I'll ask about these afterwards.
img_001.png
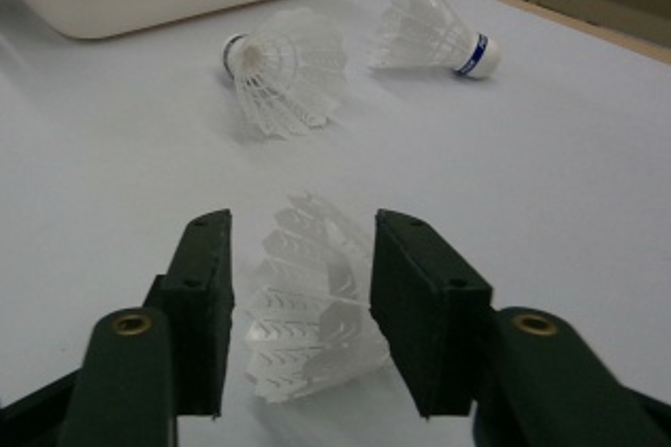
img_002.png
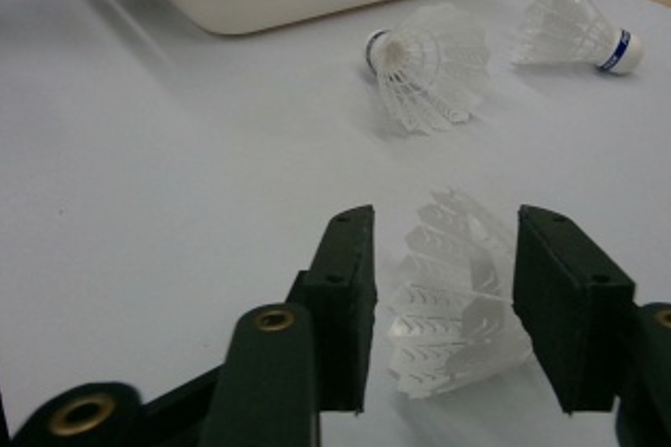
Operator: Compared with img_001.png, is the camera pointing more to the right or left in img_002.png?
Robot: Left
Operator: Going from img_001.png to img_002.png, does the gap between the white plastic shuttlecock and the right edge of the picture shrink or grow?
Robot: Shrink
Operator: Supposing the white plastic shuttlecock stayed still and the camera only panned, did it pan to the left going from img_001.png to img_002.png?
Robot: Yes
